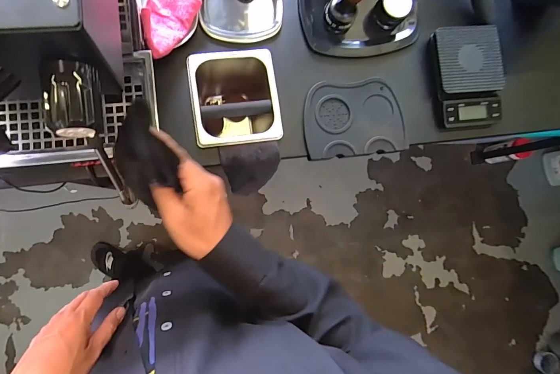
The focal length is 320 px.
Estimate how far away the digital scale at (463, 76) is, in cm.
61.4
